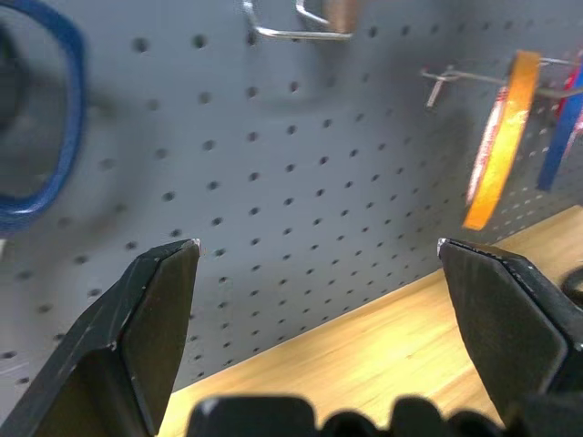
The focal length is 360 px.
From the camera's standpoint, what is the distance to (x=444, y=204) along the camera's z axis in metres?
0.341

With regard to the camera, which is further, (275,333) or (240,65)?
(275,333)

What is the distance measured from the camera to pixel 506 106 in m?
0.171

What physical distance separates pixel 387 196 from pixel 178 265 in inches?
9.14

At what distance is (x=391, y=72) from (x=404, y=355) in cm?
24.0

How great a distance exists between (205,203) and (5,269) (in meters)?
0.102

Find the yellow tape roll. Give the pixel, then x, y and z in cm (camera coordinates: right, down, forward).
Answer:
(499, 138), at (10.1, -4.0, 17.3)

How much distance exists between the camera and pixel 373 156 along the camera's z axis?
0.259 metres

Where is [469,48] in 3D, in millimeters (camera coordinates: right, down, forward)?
(126, -122, 251)

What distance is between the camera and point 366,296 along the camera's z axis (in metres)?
0.364

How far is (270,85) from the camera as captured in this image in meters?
0.191

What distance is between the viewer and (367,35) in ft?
0.673

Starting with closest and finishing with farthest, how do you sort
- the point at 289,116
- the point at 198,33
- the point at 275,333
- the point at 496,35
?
the point at 198,33 → the point at 289,116 → the point at 496,35 → the point at 275,333

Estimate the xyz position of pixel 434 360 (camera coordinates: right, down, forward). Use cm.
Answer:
(12.6, 12.5, 31.5)

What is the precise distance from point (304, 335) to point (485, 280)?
27.4 cm

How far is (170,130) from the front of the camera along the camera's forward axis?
17.6 cm

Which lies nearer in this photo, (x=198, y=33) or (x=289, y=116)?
(x=198, y=33)

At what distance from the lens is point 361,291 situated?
35.3 centimetres
